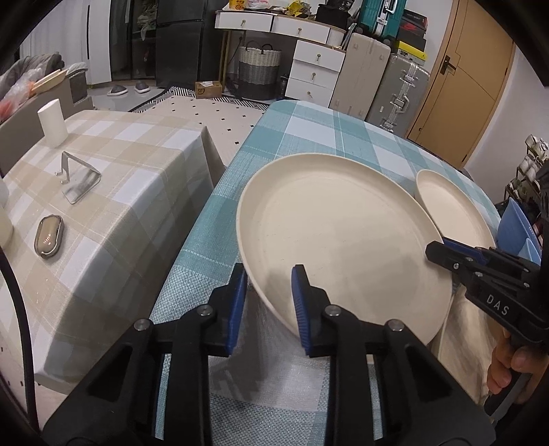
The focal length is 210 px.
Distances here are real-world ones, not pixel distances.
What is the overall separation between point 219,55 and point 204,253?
89.03 inches

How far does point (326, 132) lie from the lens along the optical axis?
354 millimetres

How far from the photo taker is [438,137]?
1.859m

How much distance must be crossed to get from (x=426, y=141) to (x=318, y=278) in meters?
2.844

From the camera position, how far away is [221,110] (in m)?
1.575

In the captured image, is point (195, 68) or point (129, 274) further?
point (195, 68)

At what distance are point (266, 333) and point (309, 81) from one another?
1.975 meters

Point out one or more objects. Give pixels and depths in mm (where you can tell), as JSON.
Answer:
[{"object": "beige checked table", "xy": [120, 164], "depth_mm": 358}, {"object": "large cream plate", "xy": [343, 233], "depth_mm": 195}, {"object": "metal stand", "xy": [79, 181]}, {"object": "white cup", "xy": [52, 124]}, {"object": "blue bowl", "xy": [515, 223]}, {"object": "oval case", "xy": [47, 235]}]

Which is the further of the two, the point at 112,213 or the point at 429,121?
the point at 429,121

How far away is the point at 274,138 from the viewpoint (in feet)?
0.984

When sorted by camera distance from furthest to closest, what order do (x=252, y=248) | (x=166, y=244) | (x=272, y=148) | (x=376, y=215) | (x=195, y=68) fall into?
(x=195, y=68) → (x=166, y=244) → (x=272, y=148) → (x=376, y=215) → (x=252, y=248)

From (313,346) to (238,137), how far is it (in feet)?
4.582

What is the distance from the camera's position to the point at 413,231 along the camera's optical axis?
206 mm

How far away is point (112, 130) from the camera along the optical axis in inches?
17.45

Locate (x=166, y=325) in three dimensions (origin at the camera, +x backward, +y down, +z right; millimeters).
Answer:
(-69, 45, -41)

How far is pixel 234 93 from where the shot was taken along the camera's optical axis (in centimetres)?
184.9

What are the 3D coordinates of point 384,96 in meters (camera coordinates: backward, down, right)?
(-1.428, -1.034, 1.028)

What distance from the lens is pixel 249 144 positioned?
0.277m
